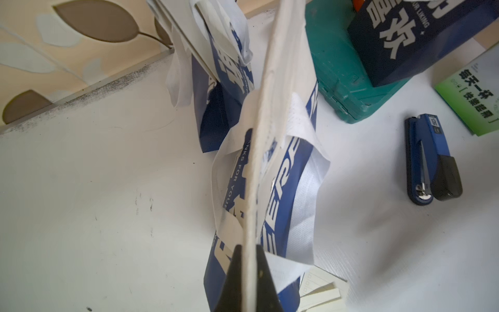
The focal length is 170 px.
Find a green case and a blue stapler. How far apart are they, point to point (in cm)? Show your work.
Green case: pixel (347, 89), depth ≈ 30.6 cm
Blue stapler: pixel (434, 180), depth ≈ 27.6 cm
Offset in the image plane ≈ 19.0 cm
Depth offset = 30.6 − 27.6 = 3.0 cm
Total distance = √(offset in the image plane² + depth offset²) = √(19.0² + 3.0²) = 19.2 cm
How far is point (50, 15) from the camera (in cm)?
27.2
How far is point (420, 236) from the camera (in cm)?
29.8
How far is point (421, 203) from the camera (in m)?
0.303
